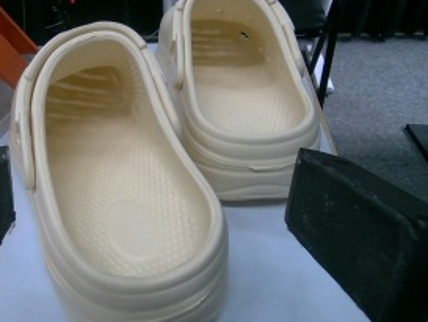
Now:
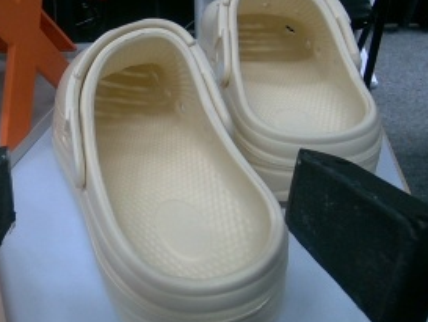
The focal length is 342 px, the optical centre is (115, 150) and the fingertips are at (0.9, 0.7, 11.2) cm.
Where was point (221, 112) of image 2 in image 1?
[170, 114]
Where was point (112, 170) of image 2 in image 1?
[66, 172]
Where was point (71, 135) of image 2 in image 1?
[20, 137]
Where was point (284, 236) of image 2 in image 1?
[223, 233]
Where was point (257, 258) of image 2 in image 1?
[197, 255]
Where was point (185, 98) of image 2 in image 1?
[139, 101]
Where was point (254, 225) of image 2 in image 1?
[198, 223]
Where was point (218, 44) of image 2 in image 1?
[173, 48]
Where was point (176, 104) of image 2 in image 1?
[132, 106]
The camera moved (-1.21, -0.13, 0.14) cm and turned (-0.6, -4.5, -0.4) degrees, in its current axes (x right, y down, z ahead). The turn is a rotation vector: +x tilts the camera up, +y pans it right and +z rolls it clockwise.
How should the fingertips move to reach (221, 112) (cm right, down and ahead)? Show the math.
Match in image 1: (170, 114)
Lens distortion: small
Without the rotation = (170, 114) rotated by (0.6, 4.5, 0.4) degrees = (198, 110)
Parallax in x = 198 - 221 = -23 px
Pixels from centre = 198 - 115 = 83 px
Depth = (focal length * move right - pixels from centre * move ahead) / parallax = (342 * (-1.21) - 83 * 0.14) / (-23) = (-413.82 - 11.62) / (-23) = -425.44 / (-23) = 18.5 cm
Right of the camera = (x - centre x) * depth / focal length = (221 - 115) * 18.5 / 342 = 5.7 cm
Down from the camera = (y - centre y) * depth / focal length = (112 - 150) * 18.5 / 342 = -2.1 cm
From the fingertips = (right, down, depth) - fingertips = (5.7, -2.1, 18.5) - (0.9, 0.7, 11.2) = (4.8, -2.8, 7.3) cm
Between the fingers? no
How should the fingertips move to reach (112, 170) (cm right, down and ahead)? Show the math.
Match in image 1: (66, 172)
Lens distortion: small
Without the rotation = (66, 172) rotated by (0.6, 4.5, 0.4) degrees = (93, 168)
Parallax in x = 93 - 112 = -19 px
Pixels from centre = 93 - 115 = -22 px
Depth = (focal length * move right - pixels from centre * move ahead) / parallax = (342 * (-1.21) - (-22) * 0.14) / (-19) = (-413.82 - (-3.08)) / (-19) = -410.74 / (-19) = 21.6 cm
Right of the camera = (x - centre x) * depth / focal length = (112 - 115) * 21.6 / 342 = -0.2 cm
Down from the camera = (y - centre y) * depth / focal length = (170 - 150) * 21.6 / 342 = 1.3 cm
From the fingertips = (right, down, depth) - fingertips = (-0.2, 1.3, 21.6) - (0.9, 0.7, 11.2) = (-1.1, 0.6, 10.4) cm
Between the fingers? no
